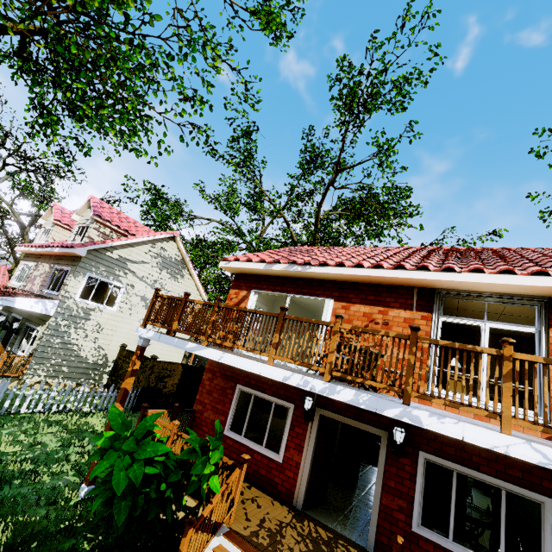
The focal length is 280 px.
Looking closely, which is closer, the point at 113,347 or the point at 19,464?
the point at 19,464

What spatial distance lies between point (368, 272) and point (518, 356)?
3.93 metres

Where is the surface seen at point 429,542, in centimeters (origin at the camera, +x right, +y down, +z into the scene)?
(289, 504, 521)

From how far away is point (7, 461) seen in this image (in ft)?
21.9

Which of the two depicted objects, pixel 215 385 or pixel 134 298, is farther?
pixel 134 298

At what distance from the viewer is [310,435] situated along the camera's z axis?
6.95 m

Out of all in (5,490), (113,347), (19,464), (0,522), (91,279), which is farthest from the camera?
(113,347)

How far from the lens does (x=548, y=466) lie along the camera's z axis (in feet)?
9.43

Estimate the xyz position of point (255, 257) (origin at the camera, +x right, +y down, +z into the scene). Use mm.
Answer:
(-698, -639, 9508)

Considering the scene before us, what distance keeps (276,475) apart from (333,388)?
175 inches

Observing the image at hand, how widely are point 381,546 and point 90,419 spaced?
1018 cm

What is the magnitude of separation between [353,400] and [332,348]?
32.0 inches

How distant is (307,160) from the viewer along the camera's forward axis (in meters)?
28.5

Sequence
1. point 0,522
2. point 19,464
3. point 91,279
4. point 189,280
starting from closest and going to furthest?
point 0,522 < point 19,464 < point 91,279 < point 189,280

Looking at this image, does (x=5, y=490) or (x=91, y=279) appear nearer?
(x=5, y=490)

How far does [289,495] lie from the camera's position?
6680 mm

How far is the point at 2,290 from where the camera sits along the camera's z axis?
43.2ft

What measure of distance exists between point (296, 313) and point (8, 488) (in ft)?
33.8

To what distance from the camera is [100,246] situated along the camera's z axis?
1355 centimetres

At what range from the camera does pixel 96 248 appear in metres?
13.6

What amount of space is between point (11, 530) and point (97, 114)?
7649 mm

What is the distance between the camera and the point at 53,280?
45.4ft

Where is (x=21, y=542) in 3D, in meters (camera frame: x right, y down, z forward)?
(-4.26, 4.44, 4.61)
